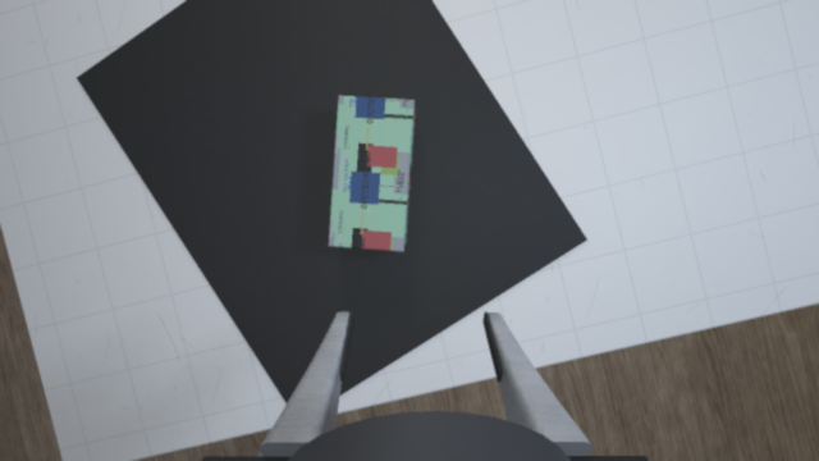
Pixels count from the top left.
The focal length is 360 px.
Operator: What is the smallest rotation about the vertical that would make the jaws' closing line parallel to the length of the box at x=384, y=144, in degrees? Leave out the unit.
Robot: 86
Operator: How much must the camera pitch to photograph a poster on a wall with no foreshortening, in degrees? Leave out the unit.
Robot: 87
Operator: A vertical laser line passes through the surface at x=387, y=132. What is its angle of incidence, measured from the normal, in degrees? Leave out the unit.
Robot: 0
